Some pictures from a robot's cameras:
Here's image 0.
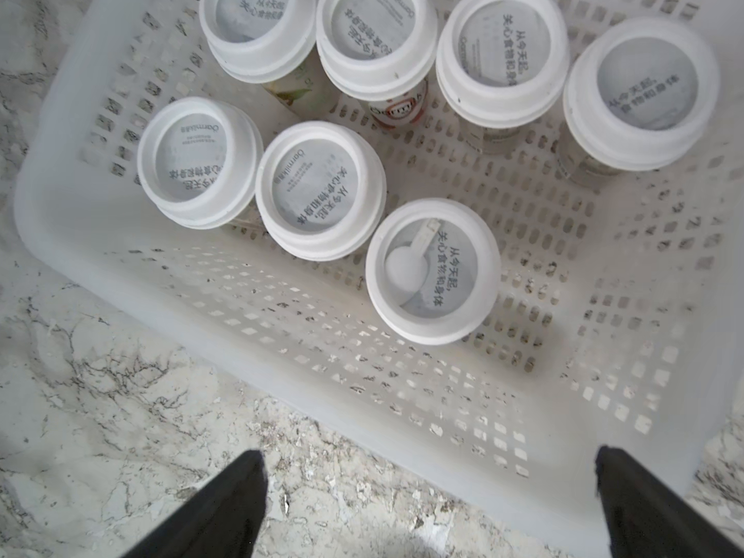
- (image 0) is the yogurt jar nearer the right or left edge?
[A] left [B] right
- [B]
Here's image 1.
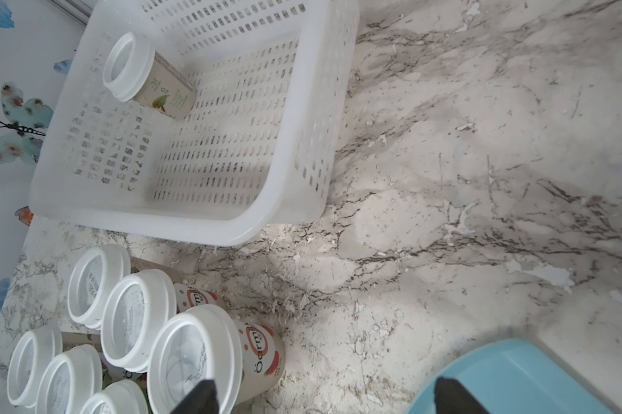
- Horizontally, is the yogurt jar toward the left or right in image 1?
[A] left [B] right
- [A]
